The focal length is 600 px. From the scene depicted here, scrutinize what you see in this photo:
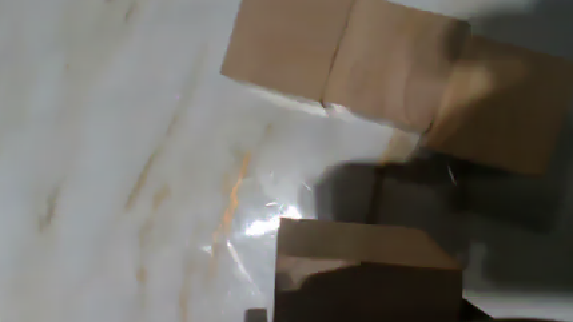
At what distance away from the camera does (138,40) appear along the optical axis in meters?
0.385

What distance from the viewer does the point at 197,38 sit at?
384 mm

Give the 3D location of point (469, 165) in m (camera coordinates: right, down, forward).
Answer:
(0.112, 0.003, 0.378)

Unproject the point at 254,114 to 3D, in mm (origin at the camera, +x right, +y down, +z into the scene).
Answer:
(-20, -30, 383)

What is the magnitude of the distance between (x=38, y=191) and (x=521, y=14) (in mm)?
322

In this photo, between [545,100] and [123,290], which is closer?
[545,100]

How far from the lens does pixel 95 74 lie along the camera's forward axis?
1.266 feet

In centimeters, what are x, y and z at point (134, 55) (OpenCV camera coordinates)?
(-9.8, -6.8, 38.5)

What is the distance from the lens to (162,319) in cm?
38.2

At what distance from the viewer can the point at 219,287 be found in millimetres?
381

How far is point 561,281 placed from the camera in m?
0.375

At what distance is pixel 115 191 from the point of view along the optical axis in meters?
0.385

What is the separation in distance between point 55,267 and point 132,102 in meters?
0.119

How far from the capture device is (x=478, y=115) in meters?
0.321

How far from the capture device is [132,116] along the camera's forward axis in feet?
1.263

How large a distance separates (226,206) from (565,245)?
0.208 meters

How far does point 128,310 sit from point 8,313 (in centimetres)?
8.0

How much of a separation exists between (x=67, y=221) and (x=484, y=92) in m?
0.263

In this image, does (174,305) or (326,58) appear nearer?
(326,58)

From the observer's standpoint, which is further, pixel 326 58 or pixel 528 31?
pixel 528 31

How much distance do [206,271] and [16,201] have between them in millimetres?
133
